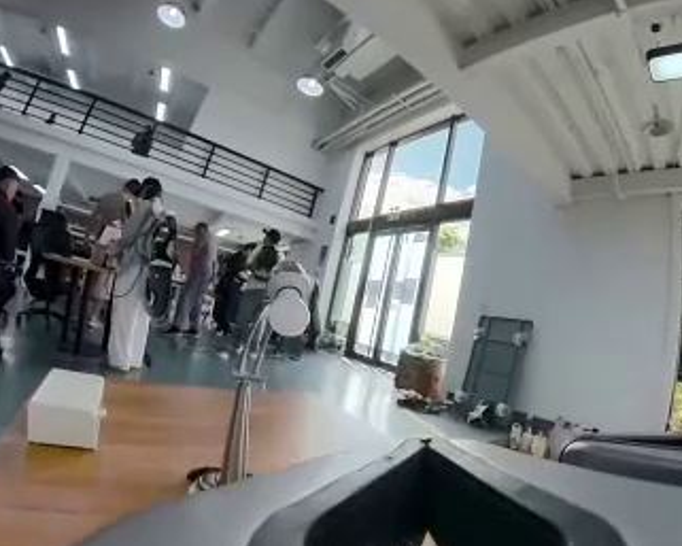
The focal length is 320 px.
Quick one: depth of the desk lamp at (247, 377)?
1.8 feet
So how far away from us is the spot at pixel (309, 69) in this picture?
21.6 feet
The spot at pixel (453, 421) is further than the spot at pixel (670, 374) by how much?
3.7 feet
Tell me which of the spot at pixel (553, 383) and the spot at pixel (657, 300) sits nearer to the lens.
The spot at pixel (657, 300)
